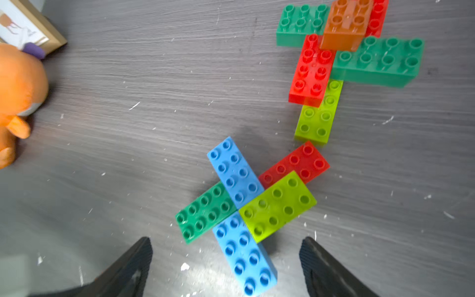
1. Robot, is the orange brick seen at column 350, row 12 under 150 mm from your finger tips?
no
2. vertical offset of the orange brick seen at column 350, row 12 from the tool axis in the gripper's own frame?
123 mm up
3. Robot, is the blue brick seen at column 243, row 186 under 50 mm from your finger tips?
no
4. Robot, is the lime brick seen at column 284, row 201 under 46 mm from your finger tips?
no
